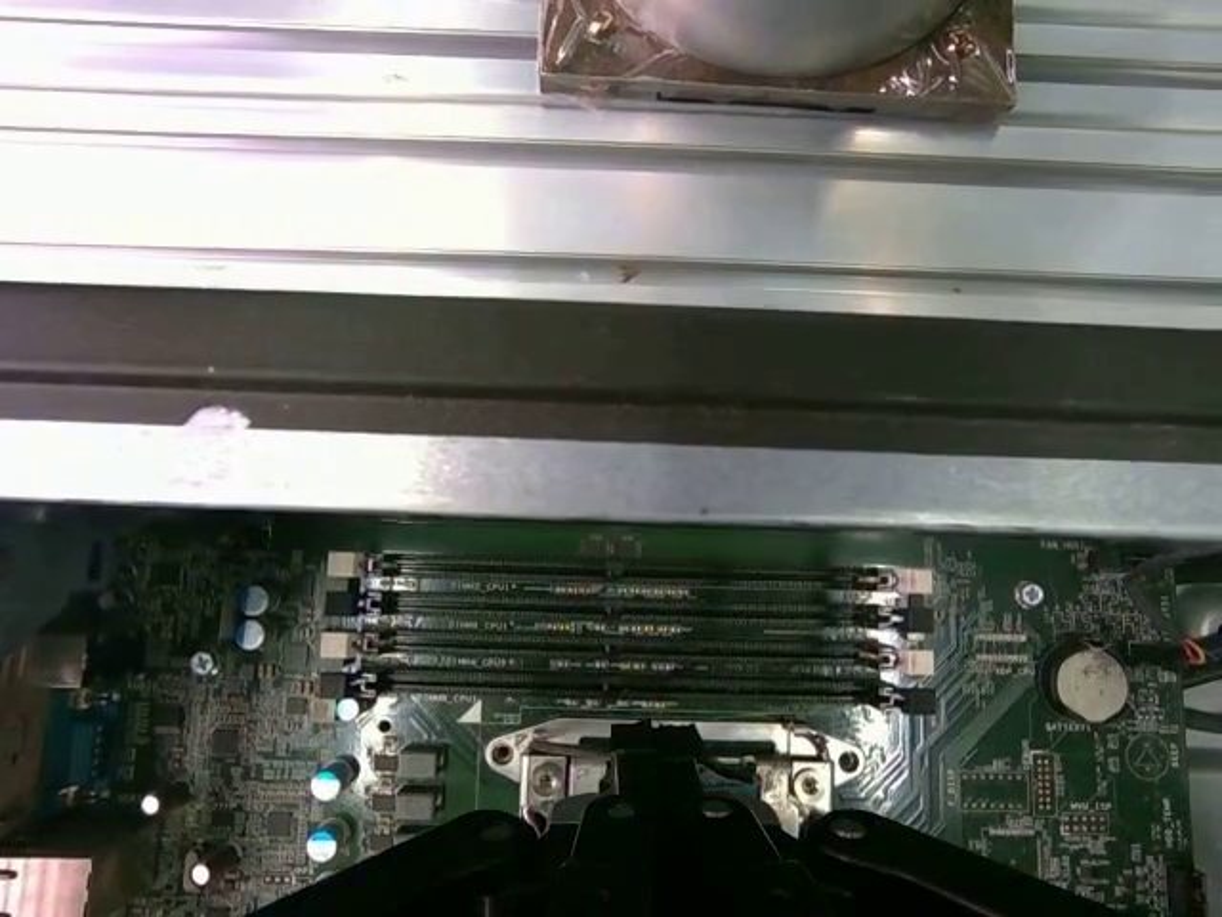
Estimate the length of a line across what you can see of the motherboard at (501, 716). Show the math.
Actual size ≈ 31.0 cm
Edge pixels: (37, 717), (1180, 715)
Size in pixels = √((1180 - 37)² + (717 - 715)²) = 1143 px
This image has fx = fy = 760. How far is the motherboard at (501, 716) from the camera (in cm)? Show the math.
Distance = focal length · actual size / size in pixels = 760 · 31.0 / 1143 = 20.6 cm
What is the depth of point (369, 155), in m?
0.26
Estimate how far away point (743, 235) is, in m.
0.26
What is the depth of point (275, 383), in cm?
6.5
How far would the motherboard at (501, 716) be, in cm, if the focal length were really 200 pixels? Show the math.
Distance = focal length · actual size / size in pixels = 200 · 31.0 / 1143 = 5.4 cm
